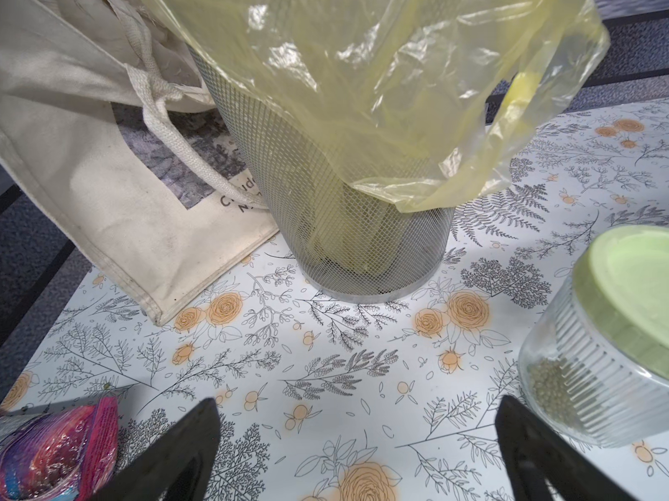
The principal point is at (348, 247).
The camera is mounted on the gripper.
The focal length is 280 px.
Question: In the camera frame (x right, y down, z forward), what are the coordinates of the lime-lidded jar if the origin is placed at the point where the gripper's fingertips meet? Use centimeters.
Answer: (12.0, -0.5, 2.4)

